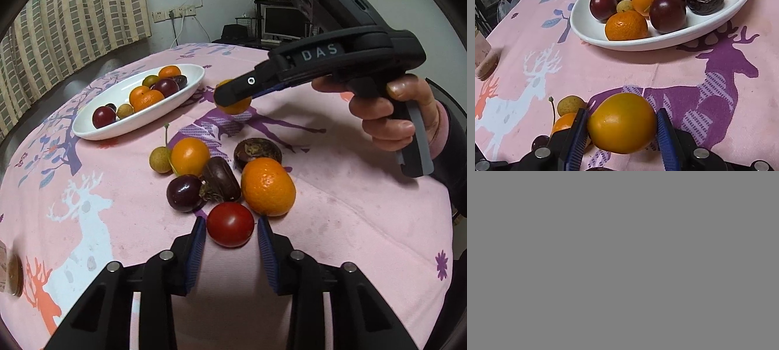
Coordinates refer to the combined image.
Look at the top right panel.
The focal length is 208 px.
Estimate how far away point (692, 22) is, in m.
0.217
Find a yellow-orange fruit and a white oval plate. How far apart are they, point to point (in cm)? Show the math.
Yellow-orange fruit: pixel (622, 123), depth ≈ 10.7 cm
White oval plate: pixel (736, 7), depth ≈ 16.5 cm
Offset in the image plane ≈ 13.3 cm
Depth offset = 16.5 - 10.7 = 5.8 cm
Total distance = √(offset in the image plane² + depth offset²) = √(13.3² + 5.8²) = 14.5 cm
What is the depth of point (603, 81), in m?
0.216
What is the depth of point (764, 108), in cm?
12.7
